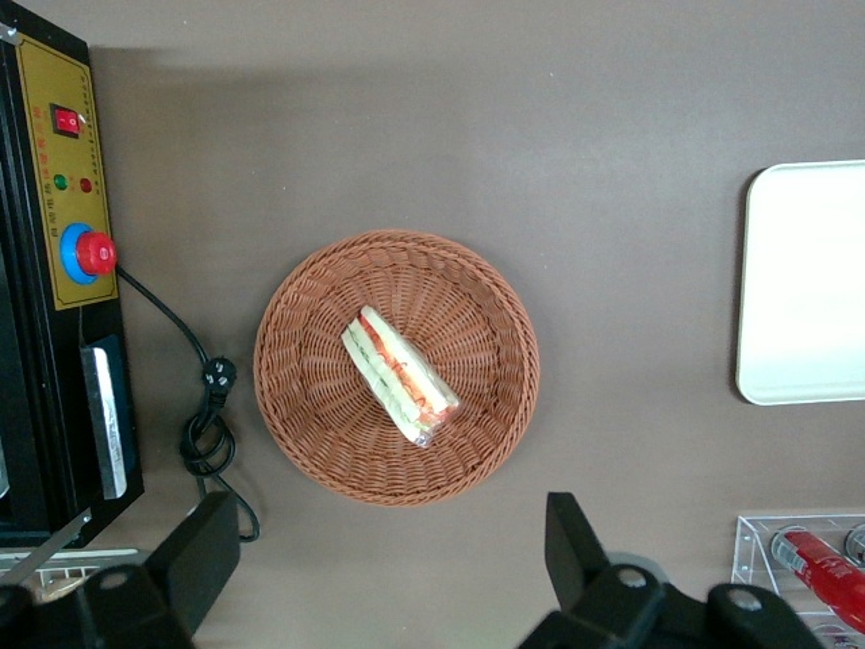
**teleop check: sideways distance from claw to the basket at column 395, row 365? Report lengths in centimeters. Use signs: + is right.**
-2.5

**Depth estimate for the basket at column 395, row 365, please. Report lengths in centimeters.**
50.0

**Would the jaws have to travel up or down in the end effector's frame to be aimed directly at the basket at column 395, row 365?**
down

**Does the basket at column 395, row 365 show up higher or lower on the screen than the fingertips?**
higher

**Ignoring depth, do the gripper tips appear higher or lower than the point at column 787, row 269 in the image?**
lower

